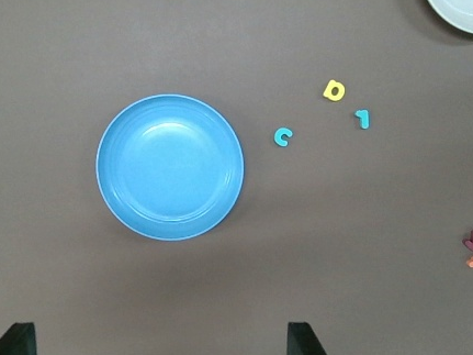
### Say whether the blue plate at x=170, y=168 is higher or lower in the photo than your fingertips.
higher

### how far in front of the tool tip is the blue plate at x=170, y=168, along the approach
around 428 mm

